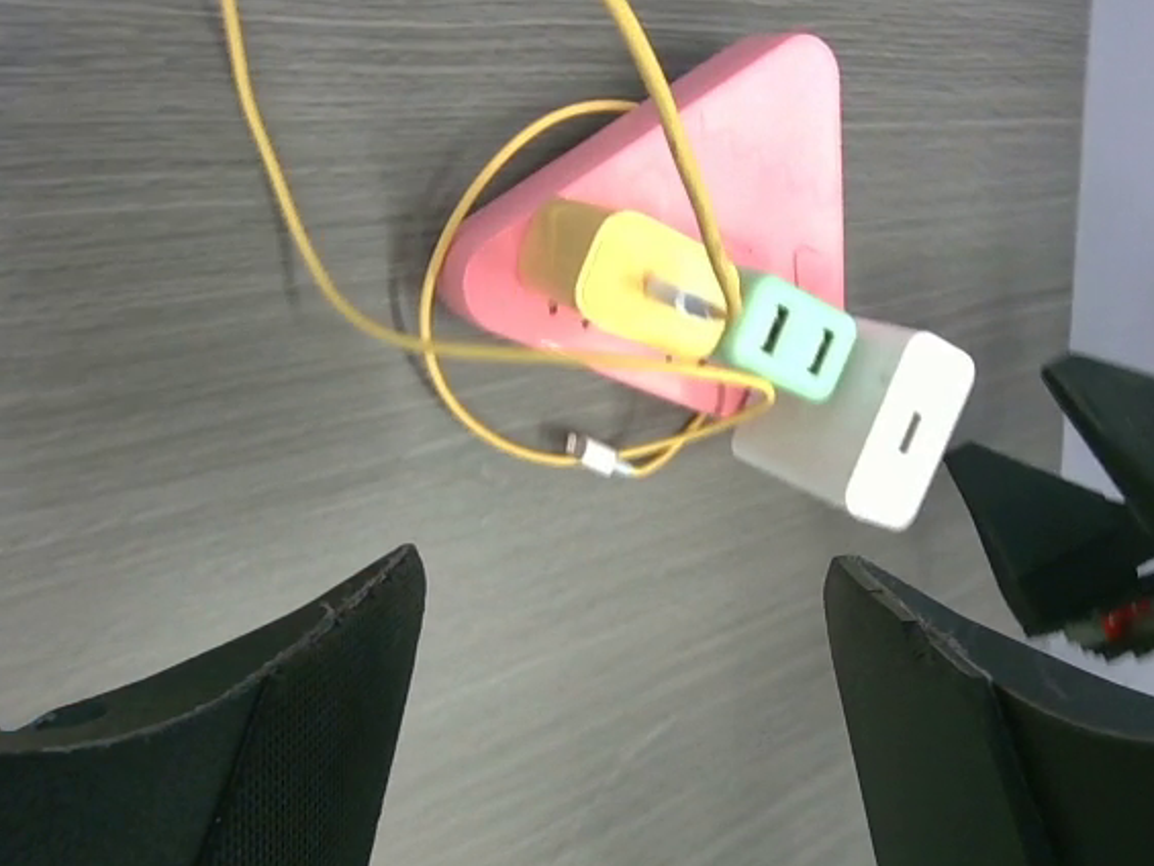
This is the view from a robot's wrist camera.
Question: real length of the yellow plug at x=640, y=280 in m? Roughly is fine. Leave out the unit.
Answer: 0.05

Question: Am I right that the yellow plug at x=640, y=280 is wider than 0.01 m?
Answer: Yep

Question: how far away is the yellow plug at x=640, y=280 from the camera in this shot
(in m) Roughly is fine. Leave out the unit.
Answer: 0.19

